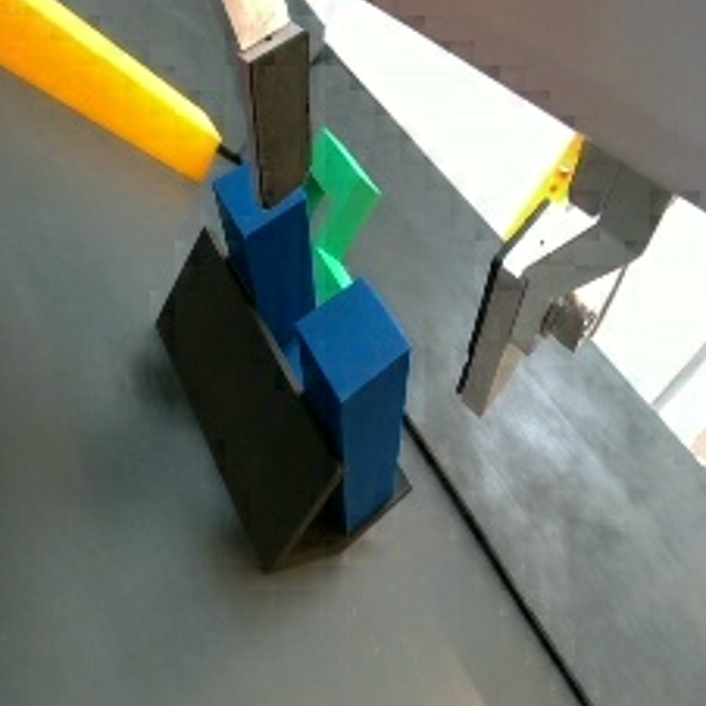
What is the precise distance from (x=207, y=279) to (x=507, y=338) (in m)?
0.165

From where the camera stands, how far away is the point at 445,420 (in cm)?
42.7

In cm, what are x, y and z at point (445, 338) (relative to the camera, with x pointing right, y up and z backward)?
(8.7, 1.0, -46.8)

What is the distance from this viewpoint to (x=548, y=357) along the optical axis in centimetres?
46.5

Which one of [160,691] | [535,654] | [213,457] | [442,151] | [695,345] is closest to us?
[160,691]

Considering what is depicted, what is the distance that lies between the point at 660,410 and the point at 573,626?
26.1 centimetres

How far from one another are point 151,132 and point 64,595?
12.61 inches

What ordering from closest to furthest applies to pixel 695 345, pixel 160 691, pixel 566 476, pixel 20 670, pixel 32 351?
pixel 20 670 → pixel 160 691 → pixel 32 351 → pixel 566 476 → pixel 695 345

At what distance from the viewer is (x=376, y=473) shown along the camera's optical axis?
22.1 cm

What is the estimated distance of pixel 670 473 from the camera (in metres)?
0.417

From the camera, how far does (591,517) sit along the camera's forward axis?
39.4 cm

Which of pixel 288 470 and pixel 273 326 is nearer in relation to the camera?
pixel 288 470

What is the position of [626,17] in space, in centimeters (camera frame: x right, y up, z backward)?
(3.2, 2.9, -5.8)

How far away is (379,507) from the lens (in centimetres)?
25.2

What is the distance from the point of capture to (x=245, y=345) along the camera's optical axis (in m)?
0.216

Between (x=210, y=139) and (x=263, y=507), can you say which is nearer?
(x=263, y=507)

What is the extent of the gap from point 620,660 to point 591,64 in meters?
0.378

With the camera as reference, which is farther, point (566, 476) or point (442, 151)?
point (442, 151)

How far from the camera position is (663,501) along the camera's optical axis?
1.326 feet

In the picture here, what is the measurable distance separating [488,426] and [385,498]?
0.205 metres

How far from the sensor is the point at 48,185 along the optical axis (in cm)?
26.2

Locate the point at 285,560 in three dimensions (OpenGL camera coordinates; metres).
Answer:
(-0.028, -0.066, -0.204)

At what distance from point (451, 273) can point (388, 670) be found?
1.131 feet
